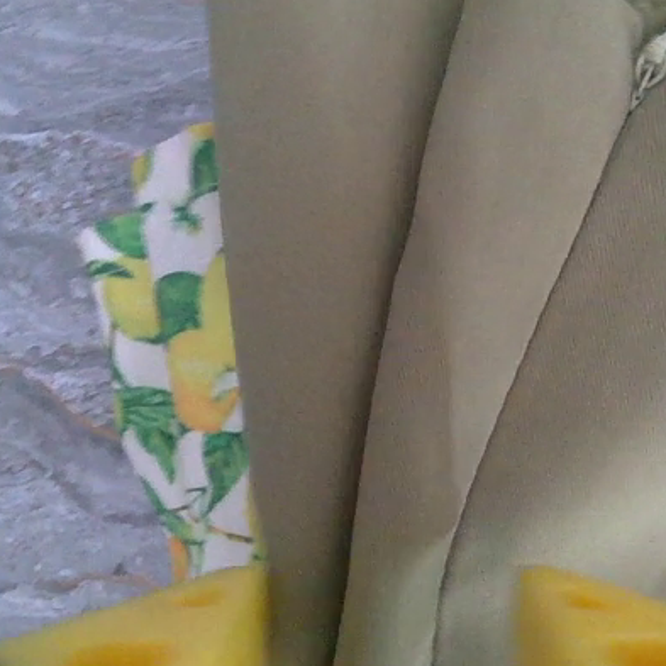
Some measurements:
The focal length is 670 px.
If motion from the olive skirt located at <643, 387>'s position to the floral skirt located at <177, 387>'s position continued one more equal step, would it end up to the left or right of the floral skirt located at <177, 387>?
a) right b) left
b

If the olive skirt located at <643, 387> is going to bump into the floral skirt located at <177, 387> by moving sideways, it has to move which way in the picture, right or left?
a) left b) right
a

